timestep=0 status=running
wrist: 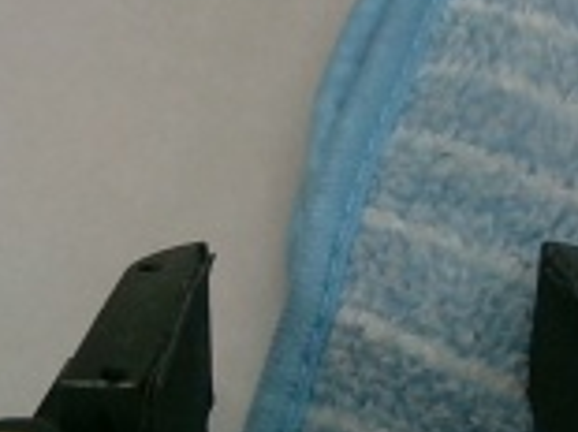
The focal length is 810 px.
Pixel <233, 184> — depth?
It's roughly 147 millimetres from the lens.

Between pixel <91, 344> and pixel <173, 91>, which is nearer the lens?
The nearer one is pixel <91, 344>.

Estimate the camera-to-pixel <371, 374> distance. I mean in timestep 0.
About 105 millimetres.

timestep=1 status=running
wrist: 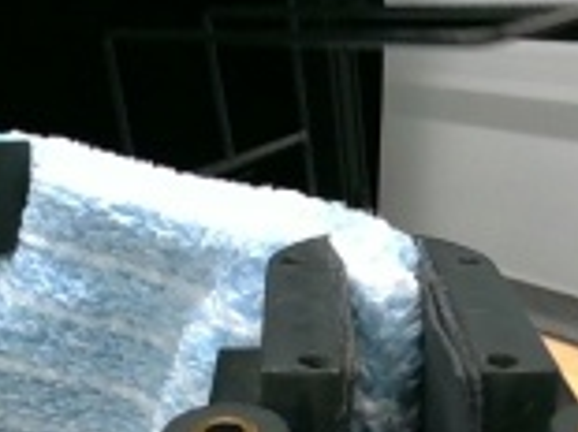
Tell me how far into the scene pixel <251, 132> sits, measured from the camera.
Close to 1640 millimetres.

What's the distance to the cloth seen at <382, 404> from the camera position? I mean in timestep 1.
The depth is 95 millimetres.

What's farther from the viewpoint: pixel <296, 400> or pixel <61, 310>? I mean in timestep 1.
Pixel <61, 310>, it's more distant.

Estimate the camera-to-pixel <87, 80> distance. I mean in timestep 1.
The camera is 1411 millimetres from pixel <87, 80>.

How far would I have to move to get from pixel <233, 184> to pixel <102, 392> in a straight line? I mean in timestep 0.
Just about 80 millimetres.

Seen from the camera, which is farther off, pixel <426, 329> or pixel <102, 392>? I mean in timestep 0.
Pixel <426, 329>, I'd say.

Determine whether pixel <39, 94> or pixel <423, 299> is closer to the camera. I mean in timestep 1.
Should be pixel <423, 299>.

